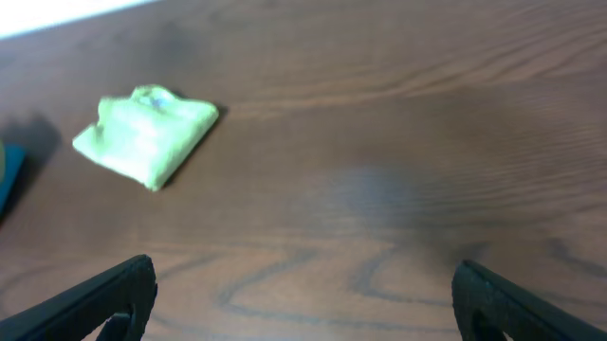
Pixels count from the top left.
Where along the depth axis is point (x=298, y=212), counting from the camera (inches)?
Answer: 13.1in
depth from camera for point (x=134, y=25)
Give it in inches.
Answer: 23.4in
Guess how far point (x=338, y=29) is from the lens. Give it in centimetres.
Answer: 45.3cm
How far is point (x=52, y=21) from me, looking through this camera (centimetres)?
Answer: 68.1cm
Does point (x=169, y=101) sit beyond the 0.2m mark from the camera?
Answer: Yes
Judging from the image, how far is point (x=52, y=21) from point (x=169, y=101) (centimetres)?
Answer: 51.4cm
